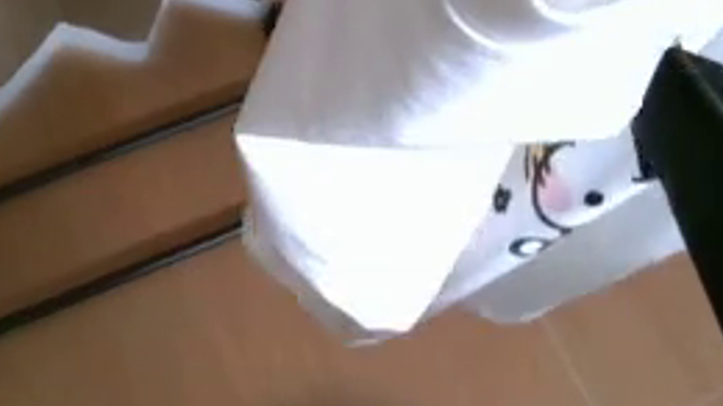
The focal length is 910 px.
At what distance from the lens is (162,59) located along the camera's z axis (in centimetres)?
126.4

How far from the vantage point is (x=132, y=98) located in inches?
48.58

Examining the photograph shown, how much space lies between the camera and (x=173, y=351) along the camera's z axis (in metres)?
1.145

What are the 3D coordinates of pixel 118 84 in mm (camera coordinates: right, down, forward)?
(-342, -166, 1236)

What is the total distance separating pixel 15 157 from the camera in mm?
1170

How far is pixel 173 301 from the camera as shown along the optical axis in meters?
1.166

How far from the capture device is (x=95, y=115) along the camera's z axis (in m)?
1.215

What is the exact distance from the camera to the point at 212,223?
1201 mm

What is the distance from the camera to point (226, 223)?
1.205 m

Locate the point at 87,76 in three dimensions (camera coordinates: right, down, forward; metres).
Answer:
(-0.385, -0.178, 1.232)

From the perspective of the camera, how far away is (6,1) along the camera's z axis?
1.000 metres
